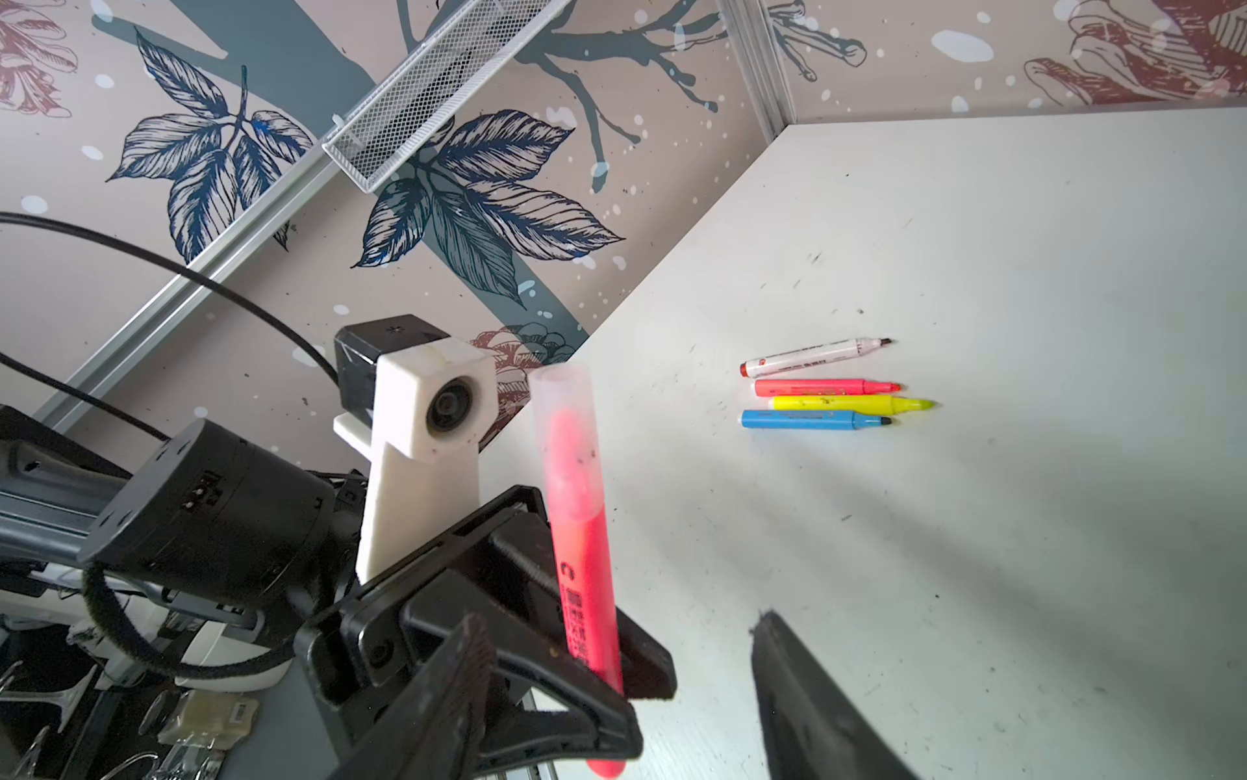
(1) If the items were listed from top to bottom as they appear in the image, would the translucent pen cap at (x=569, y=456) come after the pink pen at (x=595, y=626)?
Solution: no
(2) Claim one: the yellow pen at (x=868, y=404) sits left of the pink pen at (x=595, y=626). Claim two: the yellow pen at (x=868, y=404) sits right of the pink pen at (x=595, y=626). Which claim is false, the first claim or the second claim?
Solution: the first claim
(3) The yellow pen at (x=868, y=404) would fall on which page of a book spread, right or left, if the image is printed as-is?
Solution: right
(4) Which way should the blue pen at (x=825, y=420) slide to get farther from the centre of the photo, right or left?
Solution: right
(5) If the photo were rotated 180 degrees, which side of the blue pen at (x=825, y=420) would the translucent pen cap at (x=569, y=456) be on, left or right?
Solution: right
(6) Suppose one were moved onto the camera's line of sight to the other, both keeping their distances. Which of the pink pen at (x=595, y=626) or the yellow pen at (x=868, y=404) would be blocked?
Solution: the yellow pen
